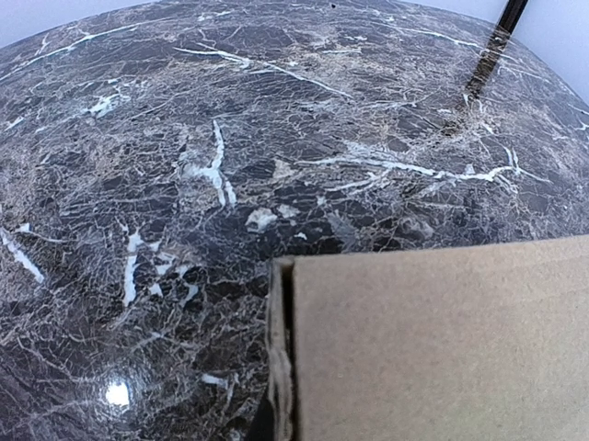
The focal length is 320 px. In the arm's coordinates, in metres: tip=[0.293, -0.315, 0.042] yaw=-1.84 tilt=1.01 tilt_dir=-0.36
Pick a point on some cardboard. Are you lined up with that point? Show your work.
Cardboard: at (458, 344)
Spot straight below the gripper: (284, 393)
Gap right in the image ≈ 0.094 m
Gap up in the image ≈ 0.018 m
Image right, in the arm's axes = (cos(yaw), sin(yaw)) = (cos(-1.84), sin(-1.84)) = (-0.266, -0.964)
Image up, in the arm's axes = (-sin(yaw), cos(yaw)) = (0.964, -0.266)
Move = gap right · image right + gap up · image up = 0.094 · (-0.266, -0.964) + 0.018 · (0.964, -0.266) = (-0.008, -0.095) m
Goal = tip + move = (0.293, -0.315) + (-0.008, -0.095) = (0.285, -0.410) m
Length of the move = √((-0.008)² + (-0.095)²) = 0.095 m
Lined up (within 0.02 m)? 0.095 ≥ 0.02, so no
